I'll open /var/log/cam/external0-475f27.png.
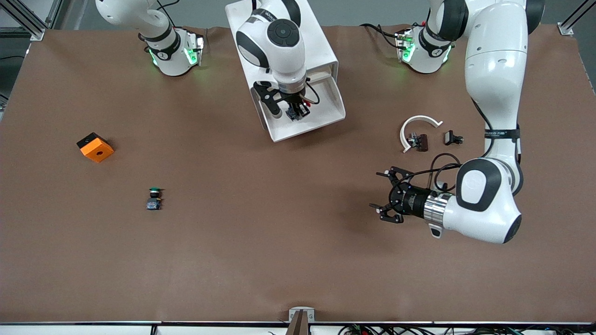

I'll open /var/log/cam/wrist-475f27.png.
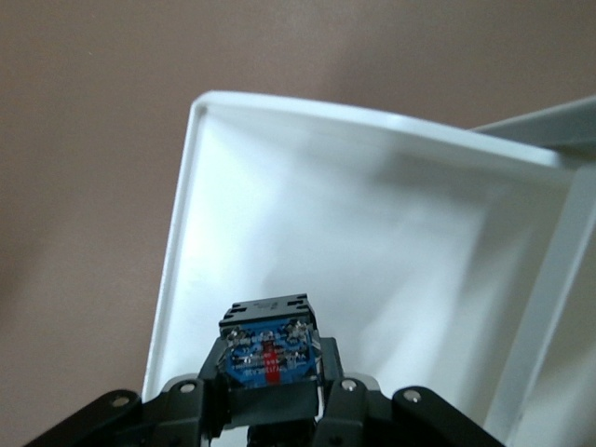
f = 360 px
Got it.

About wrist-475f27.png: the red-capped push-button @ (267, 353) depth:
13.0 cm
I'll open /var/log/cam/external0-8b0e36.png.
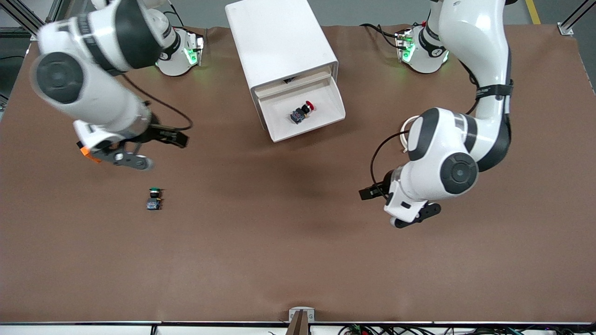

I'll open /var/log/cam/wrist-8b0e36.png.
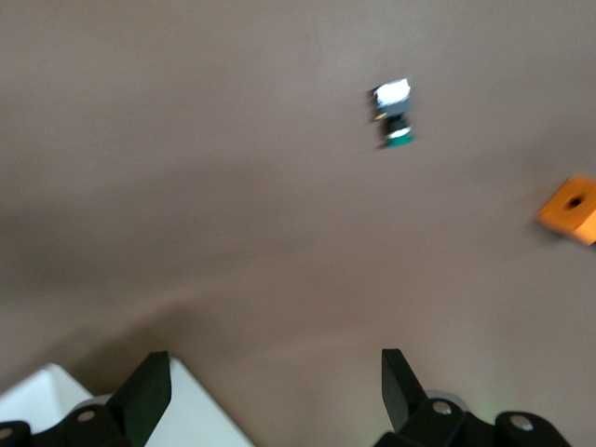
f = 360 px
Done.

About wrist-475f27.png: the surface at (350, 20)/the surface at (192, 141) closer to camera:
the surface at (192, 141)
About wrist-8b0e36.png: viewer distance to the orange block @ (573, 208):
48.6 cm
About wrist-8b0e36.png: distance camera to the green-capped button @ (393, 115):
45.2 cm
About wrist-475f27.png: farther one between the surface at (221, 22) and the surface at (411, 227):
the surface at (221, 22)
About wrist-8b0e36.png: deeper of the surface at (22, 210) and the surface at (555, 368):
the surface at (555, 368)
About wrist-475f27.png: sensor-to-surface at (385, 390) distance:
19.6 cm
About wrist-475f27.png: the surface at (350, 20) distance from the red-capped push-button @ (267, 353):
27.8 cm
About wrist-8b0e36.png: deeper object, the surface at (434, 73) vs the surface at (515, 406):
the surface at (515, 406)
